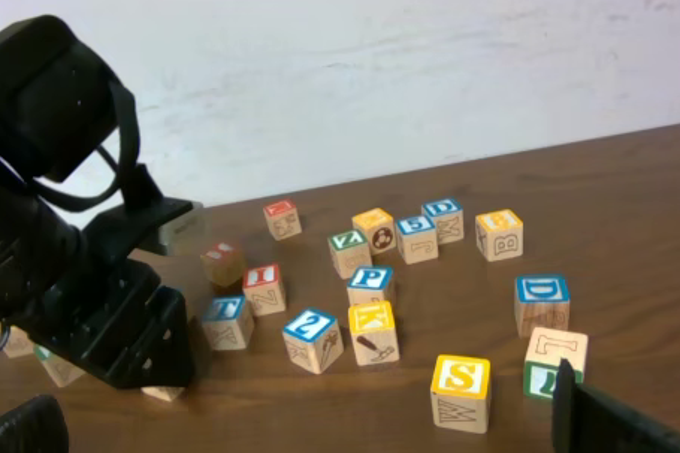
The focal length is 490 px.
If a tape measure were stretched from the block @ (462,373) to the red-faced cube @ (263,289), which way would it unroll in the image, right or left?
left
In standard pixel coordinates, does the red-faced cube @ (263,289) have a larger x-coordinate than the block @ (462,373)?
no
If a waterline drawn on the image rose steadily from its bottom edge, which of the block @ (462,373) or the red-faced cube @ (263,289) would it reach first?
the block
